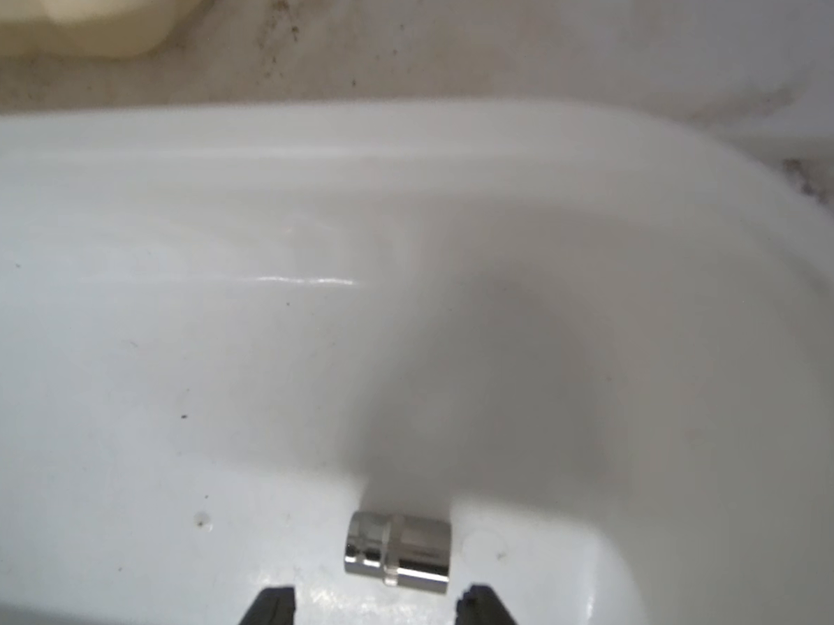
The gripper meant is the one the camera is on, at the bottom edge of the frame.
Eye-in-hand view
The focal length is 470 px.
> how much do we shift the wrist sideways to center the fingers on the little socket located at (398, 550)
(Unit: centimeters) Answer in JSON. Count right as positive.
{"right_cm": 0.8}
